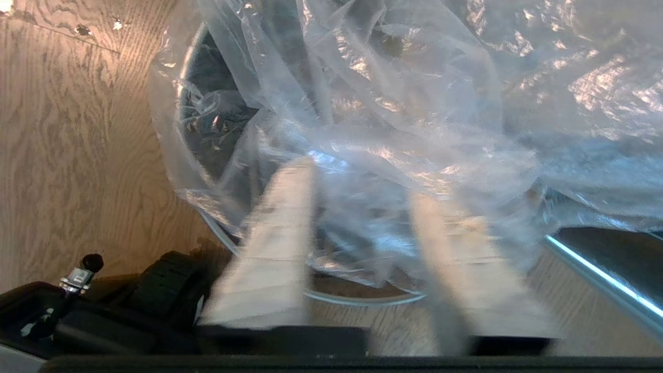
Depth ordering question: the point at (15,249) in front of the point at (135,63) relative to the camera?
No
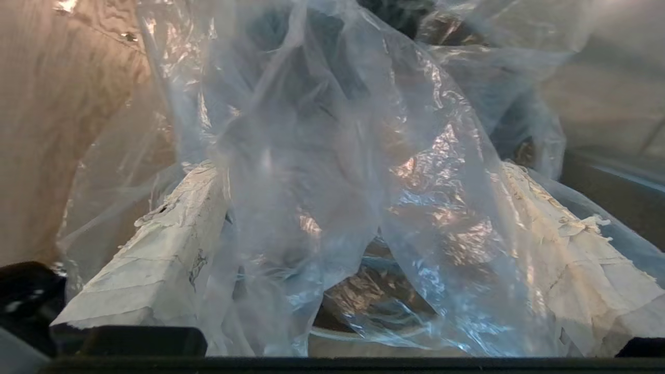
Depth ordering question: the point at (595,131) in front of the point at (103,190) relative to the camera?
Yes
